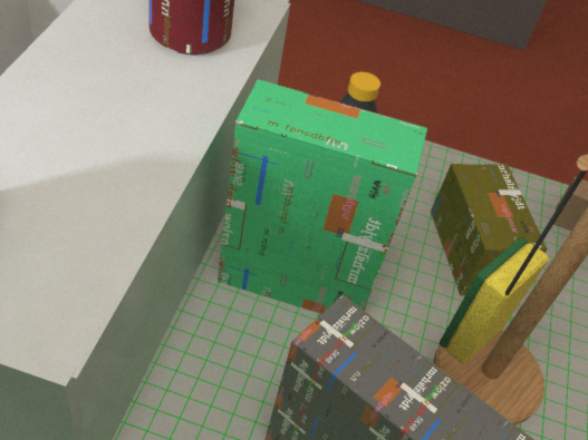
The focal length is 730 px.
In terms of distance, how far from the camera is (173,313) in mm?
694

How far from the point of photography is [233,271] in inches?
28.16

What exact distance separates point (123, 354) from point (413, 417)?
0.746 feet

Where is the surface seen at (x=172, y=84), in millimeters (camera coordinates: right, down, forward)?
(-113, -126, 673)

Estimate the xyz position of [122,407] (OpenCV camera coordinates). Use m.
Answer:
(-0.145, 0.158, 0.606)

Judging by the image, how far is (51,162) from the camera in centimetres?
58.4

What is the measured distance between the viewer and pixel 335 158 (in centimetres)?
58.0

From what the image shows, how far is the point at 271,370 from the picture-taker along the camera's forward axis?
0.676 meters

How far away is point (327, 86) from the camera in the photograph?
2449 mm

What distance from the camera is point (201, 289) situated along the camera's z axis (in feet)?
2.382

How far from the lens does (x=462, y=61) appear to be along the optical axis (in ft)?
8.756

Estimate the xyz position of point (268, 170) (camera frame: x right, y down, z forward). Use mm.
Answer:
(-22, -41, 608)

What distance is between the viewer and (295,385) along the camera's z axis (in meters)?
0.531
